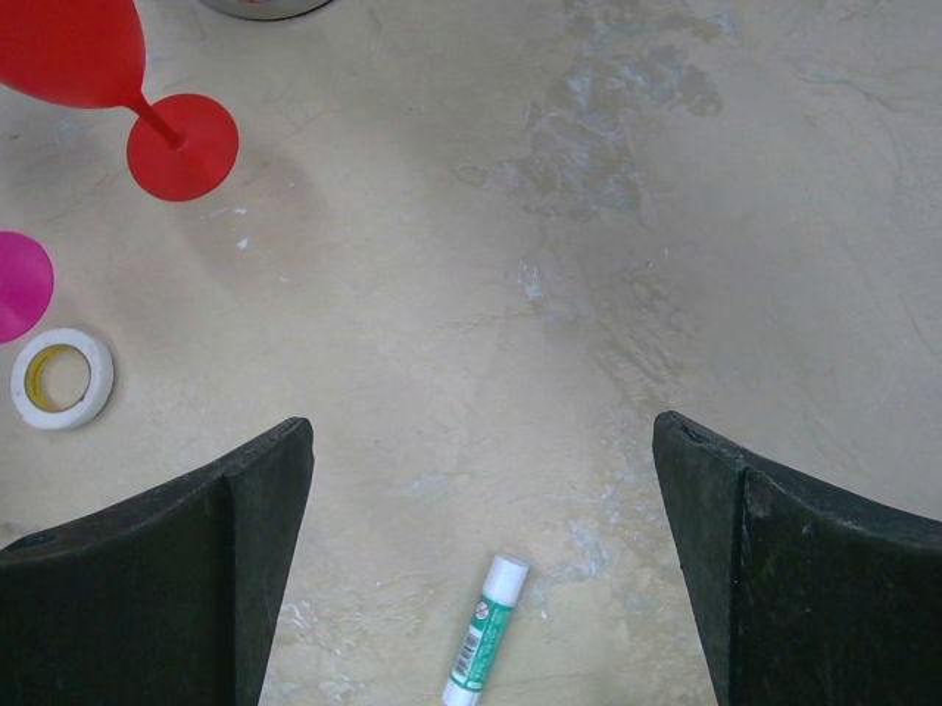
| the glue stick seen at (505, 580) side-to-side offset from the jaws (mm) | right: 14 |
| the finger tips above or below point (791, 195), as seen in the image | below |
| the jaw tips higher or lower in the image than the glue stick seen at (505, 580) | higher |
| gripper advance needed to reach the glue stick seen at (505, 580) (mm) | 21 |
